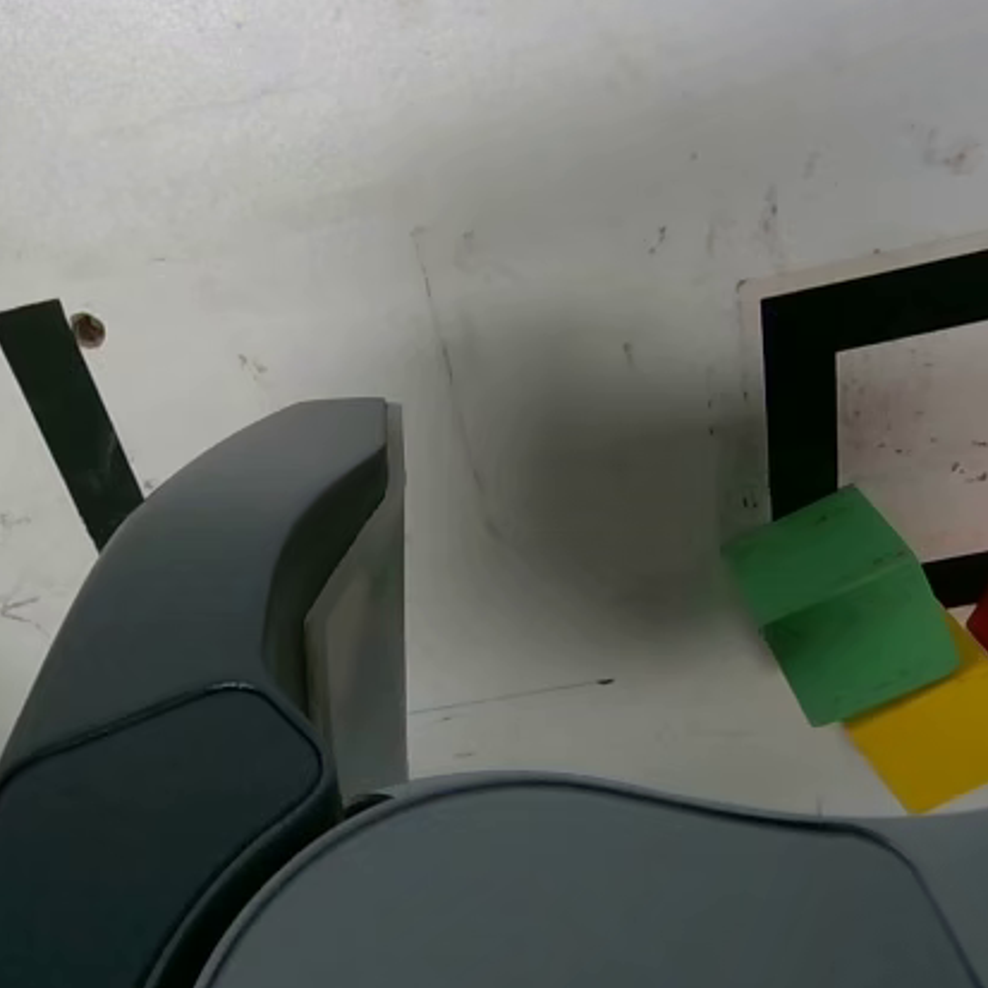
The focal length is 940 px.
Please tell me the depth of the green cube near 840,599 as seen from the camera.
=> ~0.233 metres.
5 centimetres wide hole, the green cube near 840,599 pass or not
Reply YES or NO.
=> YES.
